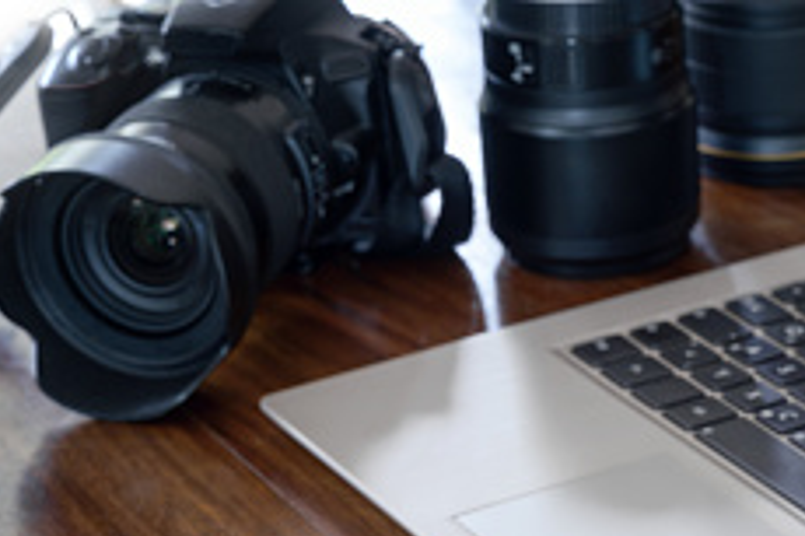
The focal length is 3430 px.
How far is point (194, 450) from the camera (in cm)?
125.7
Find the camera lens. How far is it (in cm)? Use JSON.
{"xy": [148, 246], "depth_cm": 130.0}
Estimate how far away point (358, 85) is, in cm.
135.0
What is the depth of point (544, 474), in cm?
119.8
